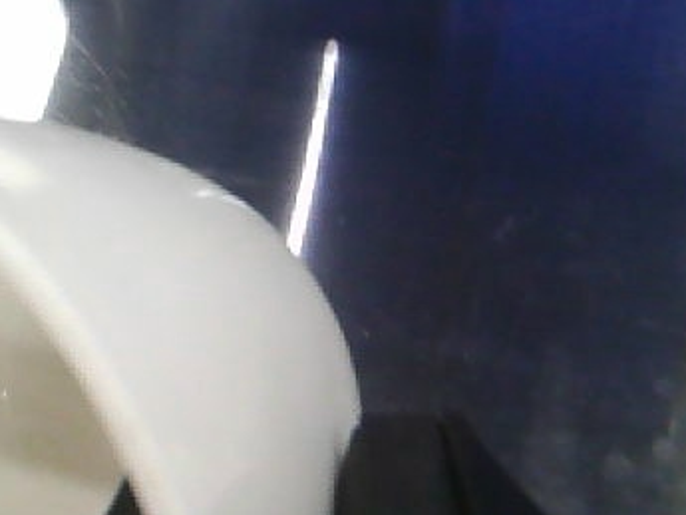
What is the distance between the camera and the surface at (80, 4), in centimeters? Approx. 50.4 cm.
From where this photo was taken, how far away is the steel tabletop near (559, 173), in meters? Approx. 0.414 m.
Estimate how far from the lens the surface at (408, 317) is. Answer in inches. Approx. 14.9 in.
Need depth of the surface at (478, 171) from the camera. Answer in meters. Approx. 0.420 m.
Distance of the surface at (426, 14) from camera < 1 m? Yep.
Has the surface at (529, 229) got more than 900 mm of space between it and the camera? Nope.
